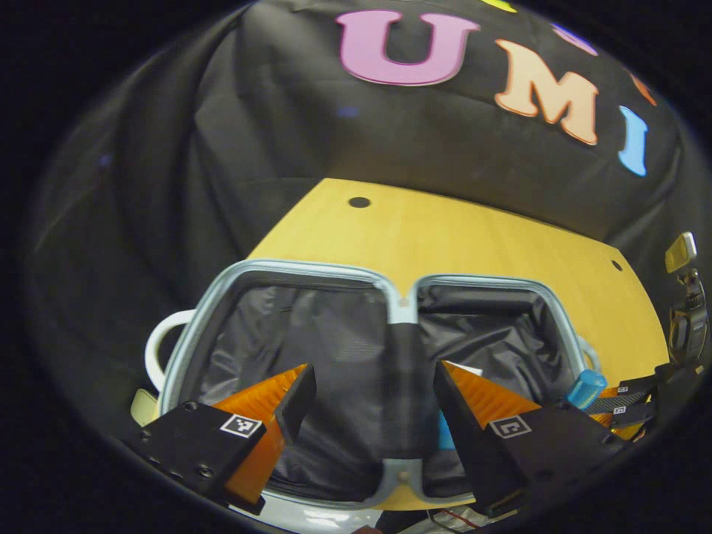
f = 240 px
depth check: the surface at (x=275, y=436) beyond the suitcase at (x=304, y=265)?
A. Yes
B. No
B
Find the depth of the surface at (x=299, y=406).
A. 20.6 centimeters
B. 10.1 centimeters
B
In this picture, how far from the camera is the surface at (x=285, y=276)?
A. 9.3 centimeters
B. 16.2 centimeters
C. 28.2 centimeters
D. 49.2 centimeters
C
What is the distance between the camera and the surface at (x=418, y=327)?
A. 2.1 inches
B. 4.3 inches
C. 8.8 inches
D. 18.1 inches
C
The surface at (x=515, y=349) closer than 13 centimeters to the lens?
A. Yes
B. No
B
